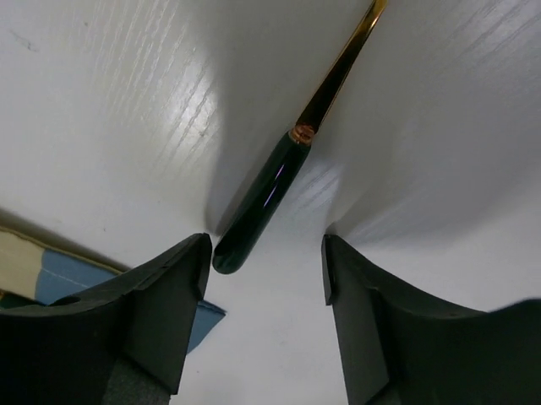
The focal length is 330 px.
Input: How much further from the camera does the utensil at column 262, row 196 appear to be than point column 467, row 13, in mm?
Output: Roughly 43 millimeters
Input: Point column 19, row 162 and point column 387, row 110: which is further from the camera?
Output: Point column 19, row 162
Input: What's nearer the camera in this picture, point column 168, row 289 or point column 274, row 337?
Output: Point column 168, row 289
